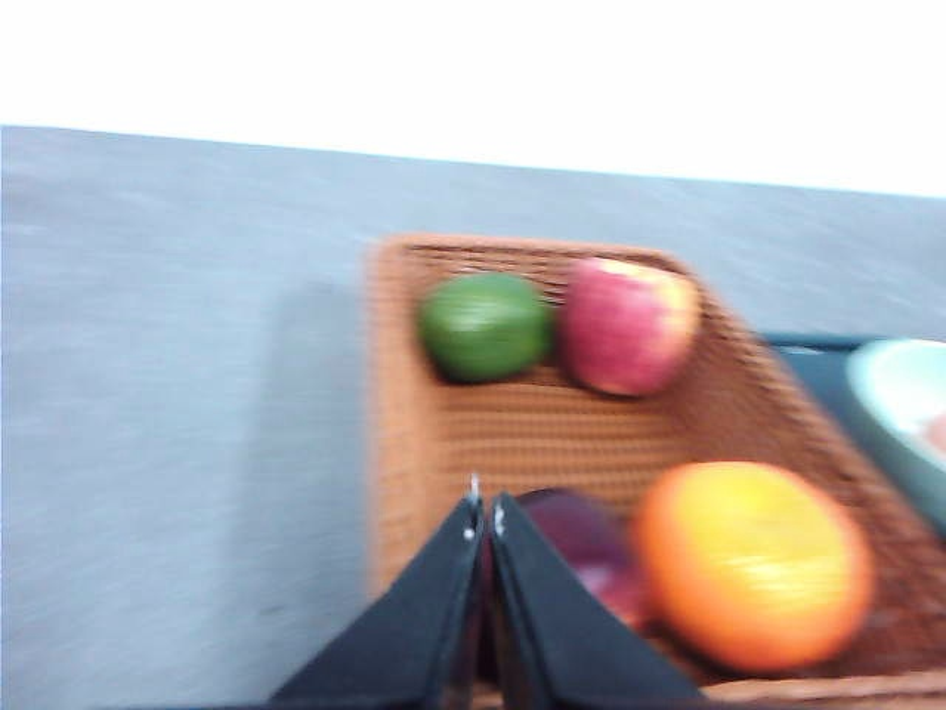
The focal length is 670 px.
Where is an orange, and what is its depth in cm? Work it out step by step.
Location: (750, 562)
Endpoints: (754, 463), (754, 669)
Size in pixels = 669 − 463 = 206 px
Real size ≈ 7.3 cm
Depth = focal length × real size / size in pixels = 670 × 7.3 / 206 = 23.7 cm
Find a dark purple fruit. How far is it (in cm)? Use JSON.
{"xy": [583, 546], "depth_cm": 21.1}
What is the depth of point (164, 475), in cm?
30.7
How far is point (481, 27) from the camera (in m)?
0.649
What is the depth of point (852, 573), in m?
0.222
